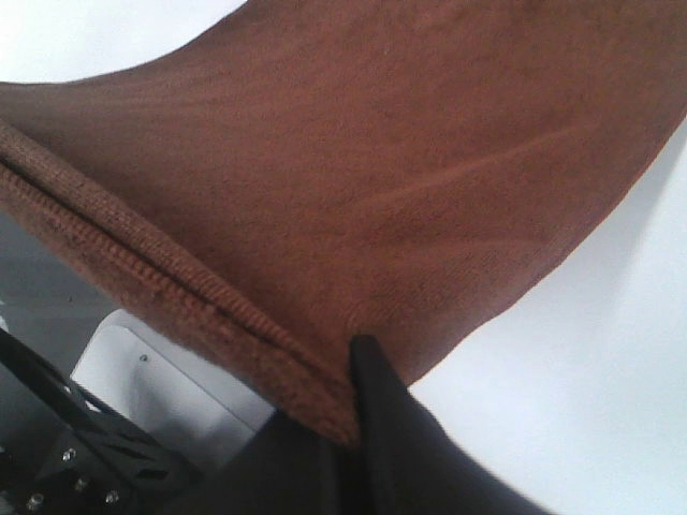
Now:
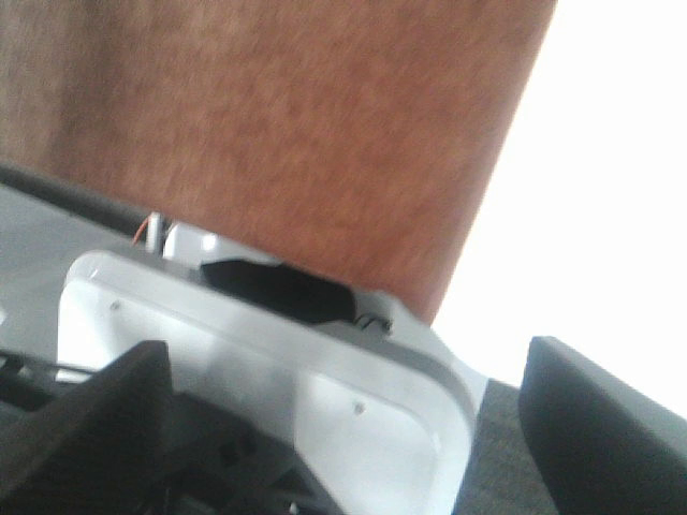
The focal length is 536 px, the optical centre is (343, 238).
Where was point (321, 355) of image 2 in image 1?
hidden
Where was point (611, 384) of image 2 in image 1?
on the gripper
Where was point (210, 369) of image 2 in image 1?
[207, 437]
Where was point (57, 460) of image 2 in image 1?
on the gripper
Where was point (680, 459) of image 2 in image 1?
on the gripper
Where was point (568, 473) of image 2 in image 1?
on the gripper
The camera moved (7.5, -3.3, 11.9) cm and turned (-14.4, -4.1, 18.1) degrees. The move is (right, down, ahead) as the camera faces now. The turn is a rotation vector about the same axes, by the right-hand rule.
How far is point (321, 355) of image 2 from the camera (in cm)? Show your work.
Same point in image 1: hidden, so can't triangulate
Estimated depth ≈ 47.6 cm
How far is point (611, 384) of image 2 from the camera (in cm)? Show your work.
Same point in image 1: it moves with the camera, so can't triangulate
Estimated depth ≈ 9.5 cm
